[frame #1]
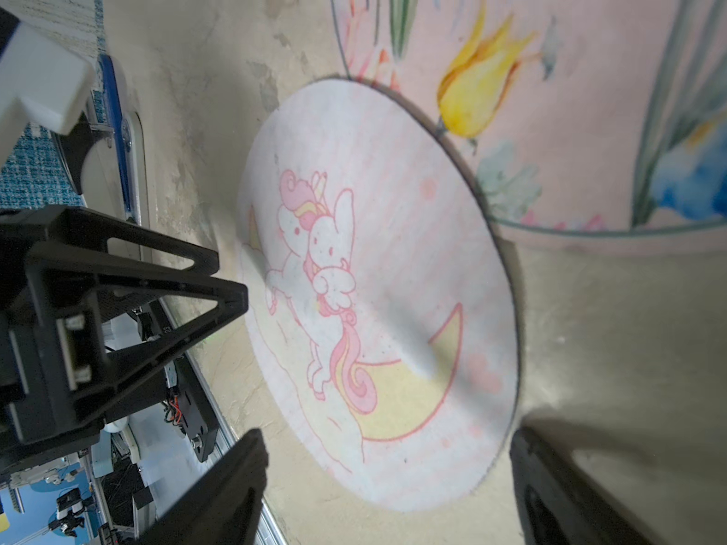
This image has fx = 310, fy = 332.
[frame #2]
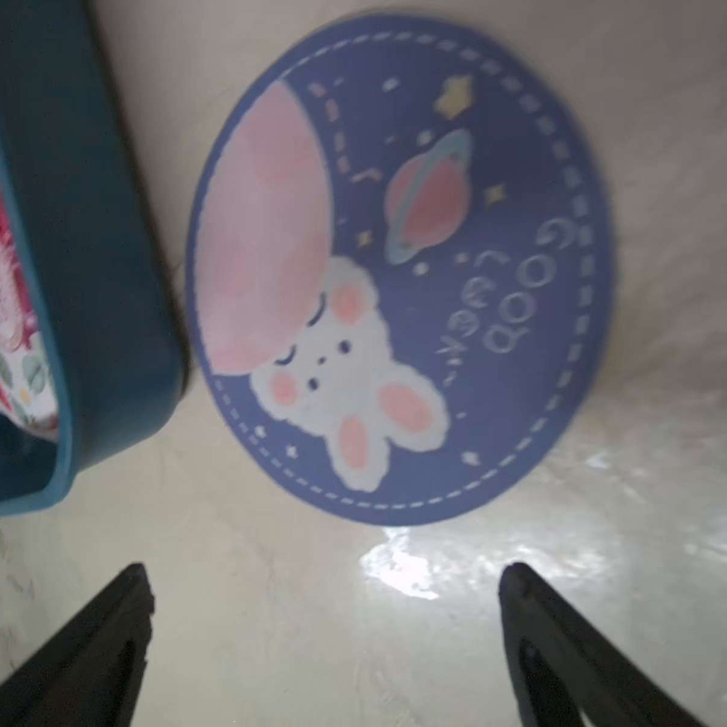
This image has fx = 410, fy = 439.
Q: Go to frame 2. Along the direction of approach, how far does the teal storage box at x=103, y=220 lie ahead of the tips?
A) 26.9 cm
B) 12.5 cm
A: B
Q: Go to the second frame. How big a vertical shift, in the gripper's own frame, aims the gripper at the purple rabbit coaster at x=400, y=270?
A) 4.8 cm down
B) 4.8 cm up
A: B
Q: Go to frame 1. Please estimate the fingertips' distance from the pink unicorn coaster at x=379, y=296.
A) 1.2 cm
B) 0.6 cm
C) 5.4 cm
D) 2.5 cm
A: C
